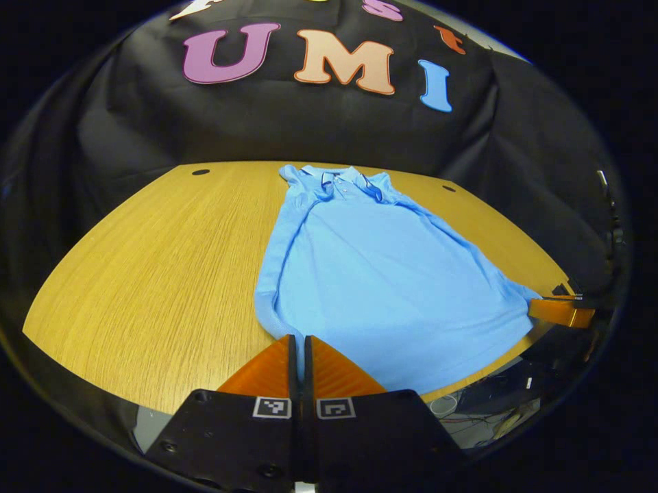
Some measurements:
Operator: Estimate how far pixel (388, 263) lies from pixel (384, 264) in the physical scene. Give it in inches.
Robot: 0.2
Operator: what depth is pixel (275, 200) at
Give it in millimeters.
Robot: 401
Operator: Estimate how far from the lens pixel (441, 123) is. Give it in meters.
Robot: 0.633
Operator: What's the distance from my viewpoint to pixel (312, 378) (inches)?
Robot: 3.6
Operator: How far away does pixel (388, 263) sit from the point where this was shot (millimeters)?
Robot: 279
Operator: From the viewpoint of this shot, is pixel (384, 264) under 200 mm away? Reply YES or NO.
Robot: NO.
